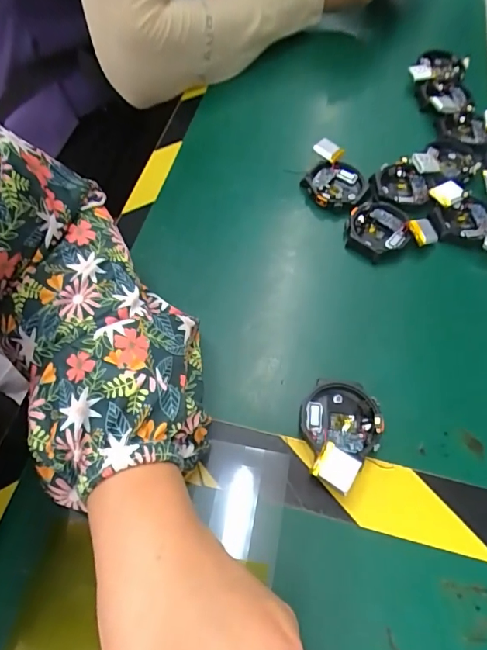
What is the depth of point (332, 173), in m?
0.373
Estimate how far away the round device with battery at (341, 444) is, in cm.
27.0
